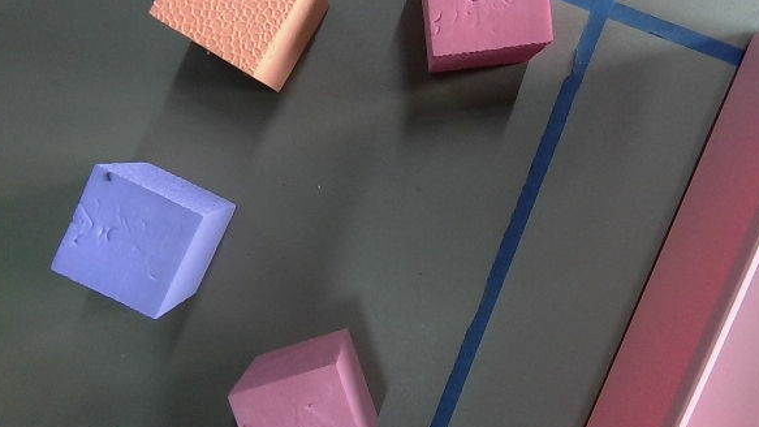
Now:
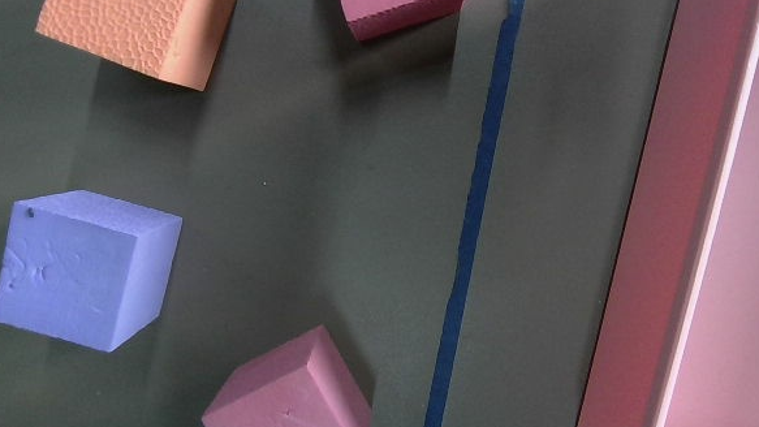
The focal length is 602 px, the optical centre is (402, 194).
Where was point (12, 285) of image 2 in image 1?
[77, 240]
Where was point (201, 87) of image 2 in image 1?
[278, 88]
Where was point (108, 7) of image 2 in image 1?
[219, 3]
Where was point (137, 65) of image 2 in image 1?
[235, 61]
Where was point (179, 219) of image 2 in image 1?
[233, 206]
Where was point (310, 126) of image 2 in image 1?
[371, 142]
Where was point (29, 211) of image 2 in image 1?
[107, 175]
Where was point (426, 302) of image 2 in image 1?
[448, 325]
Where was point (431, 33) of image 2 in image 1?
[498, 77]
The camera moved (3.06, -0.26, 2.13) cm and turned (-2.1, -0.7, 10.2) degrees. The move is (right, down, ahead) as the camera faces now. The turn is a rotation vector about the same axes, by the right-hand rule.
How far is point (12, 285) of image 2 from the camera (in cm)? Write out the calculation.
In image 1: (77, 240)
Lens distortion: small
With the camera's turn undone = (77, 240) rotated by (2.1, 0.7, -10.2) degrees = (99, 273)
Disparity in x = 99 - 12 = 87 px
Pixels from centre = 99 - 402 = -303 px
Depth = (focal length · move right - pixels from centre · move ahead) / disparity = (602 · 3.06 - (-303) · 2.13) / 87 = (1842.12 - (-645.39)) / 87 = 2487.51 / 87 = 28.6 cm
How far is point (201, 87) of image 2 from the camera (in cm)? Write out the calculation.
In image 1: (278, 88)
Lens distortion: small
With the camera's turn undone = (278, 88) rotated by (2.1, 0.7, -10.2) degrees = (266, 89)
Disparity in x = 266 - 201 = 65 px
Pixels from centre = 266 - 402 = -136 px
Depth = (focal length · move right - pixels from centre · move ahead) / disparity = (602 · 3.06 - (-136) · 2.13) / 65 = (1842.12 - (-289.68)) / 65 = 2131.8 / 65 = 32.8 cm
